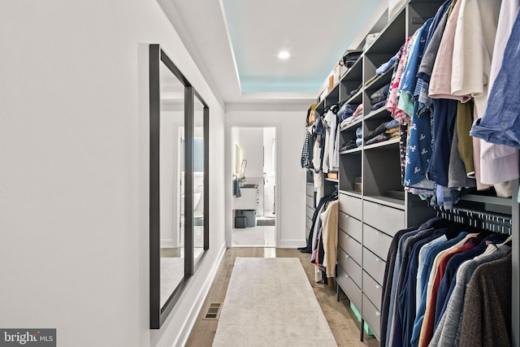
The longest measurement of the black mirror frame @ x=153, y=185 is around 1.6 m.
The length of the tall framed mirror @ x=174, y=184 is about 2.0 m.
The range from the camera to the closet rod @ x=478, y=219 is 1.9 m.
